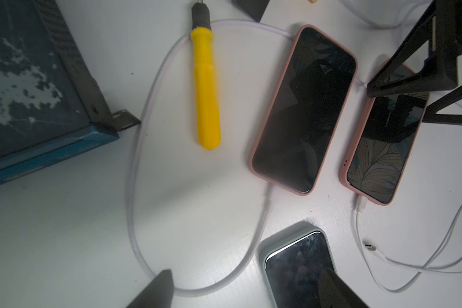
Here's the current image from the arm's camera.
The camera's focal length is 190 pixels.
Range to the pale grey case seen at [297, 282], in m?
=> ~0.189 m
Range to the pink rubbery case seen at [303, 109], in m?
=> ~0.186 m
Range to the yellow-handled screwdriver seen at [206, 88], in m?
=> ~0.159 m
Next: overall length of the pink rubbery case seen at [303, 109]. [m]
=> ~0.148 m
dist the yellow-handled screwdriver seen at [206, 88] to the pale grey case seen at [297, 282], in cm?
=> ~19.1 cm
